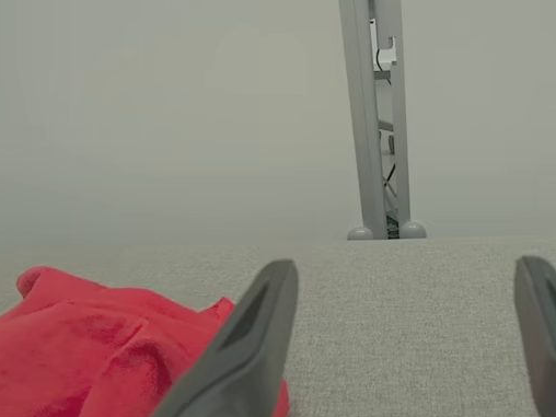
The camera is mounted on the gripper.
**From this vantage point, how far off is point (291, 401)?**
29.3 cm.

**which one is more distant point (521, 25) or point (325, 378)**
Point (521, 25).

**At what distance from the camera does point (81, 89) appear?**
78.0 cm.

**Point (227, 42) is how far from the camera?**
71.2 cm.

